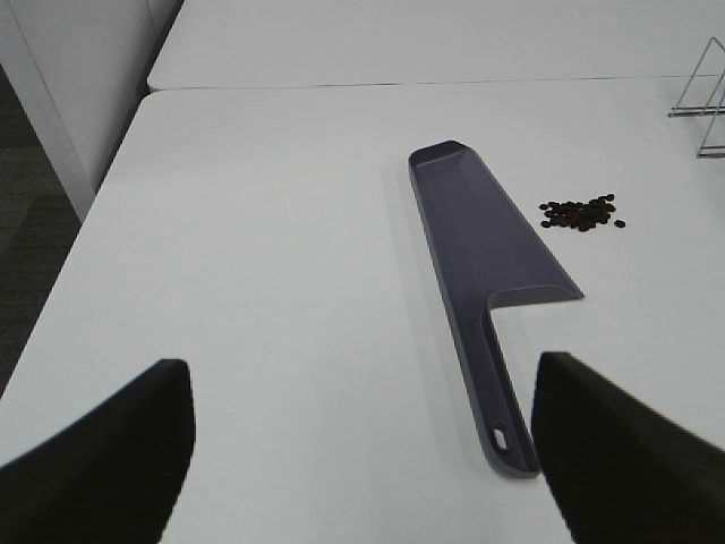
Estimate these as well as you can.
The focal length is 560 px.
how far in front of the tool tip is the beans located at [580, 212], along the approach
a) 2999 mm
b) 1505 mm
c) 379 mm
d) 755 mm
c)
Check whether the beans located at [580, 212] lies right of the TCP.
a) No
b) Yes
b)
